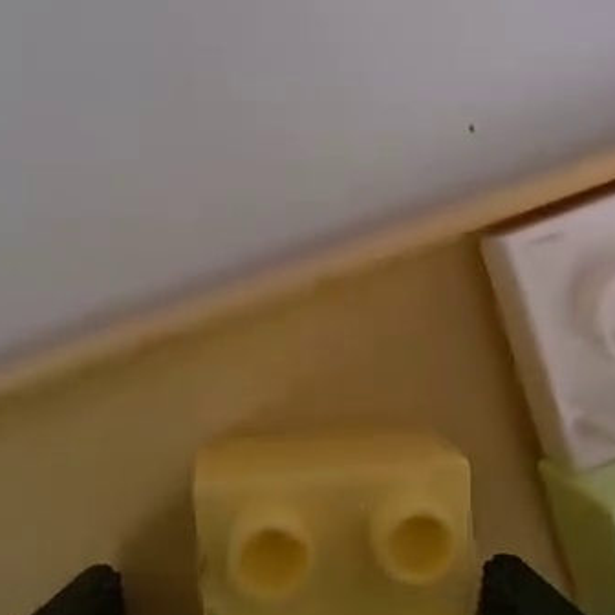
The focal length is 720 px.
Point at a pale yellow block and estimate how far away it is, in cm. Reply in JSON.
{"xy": [335, 546], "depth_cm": 8.5}
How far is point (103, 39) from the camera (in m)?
0.09
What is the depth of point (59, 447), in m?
0.10
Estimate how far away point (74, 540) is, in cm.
10.0
